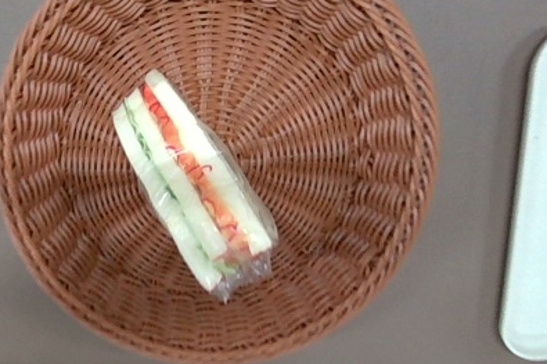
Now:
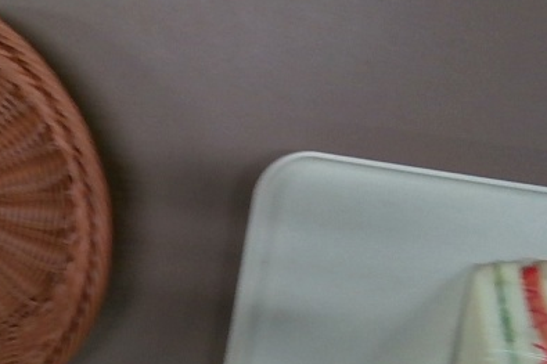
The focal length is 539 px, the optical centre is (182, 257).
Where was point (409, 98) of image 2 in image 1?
out of view
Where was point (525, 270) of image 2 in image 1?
out of view
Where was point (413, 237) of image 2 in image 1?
out of view
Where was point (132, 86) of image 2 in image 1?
out of view
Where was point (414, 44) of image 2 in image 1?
out of view
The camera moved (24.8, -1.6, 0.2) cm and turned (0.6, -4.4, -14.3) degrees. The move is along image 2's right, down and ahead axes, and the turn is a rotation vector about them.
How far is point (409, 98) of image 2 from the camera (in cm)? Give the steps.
In image 1: out of view, so can't triangulate
Depth ≈ 32.4 cm
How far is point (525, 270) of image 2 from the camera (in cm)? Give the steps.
In image 1: out of view, so can't triangulate
Depth ≈ 34.0 cm
